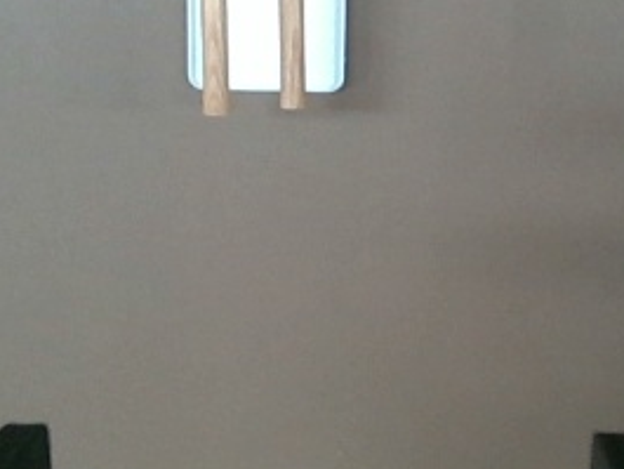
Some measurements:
The camera is separated from point (x=154, y=453) by 28 inches.
In this image, the depth of point (x=36, y=463) is roughly 6 inches.
The real-world distance between point (x=71, y=24) and point (x=154, y=453) is approximately 12 inches.
Point (x=283, y=152) is at a depth of 25 inches.
Of the two, point (x=210, y=10) and point (x=71, y=24), the farther is point (x=71, y=24).
The camera sees point (x=253, y=281) at a depth of 26 inches.
Straight-line distance, point (x=283, y=152) to point (x=368, y=76): 3 inches.
